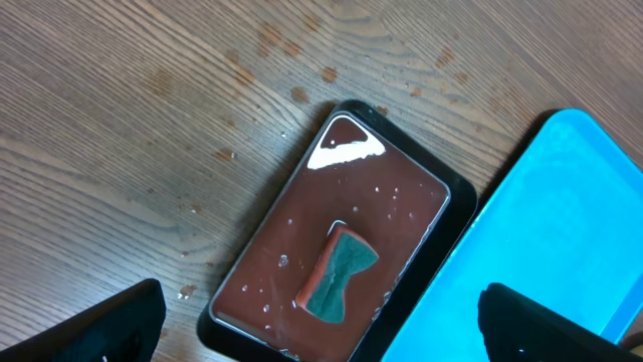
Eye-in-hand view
1. Give me the fingertip distance to the black tray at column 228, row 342.
a: 15.7 inches
b: 11.0 inches
b
2. Does the end effector need a leftward or rightward shift to align with the sponge?
a: right
b: left
a
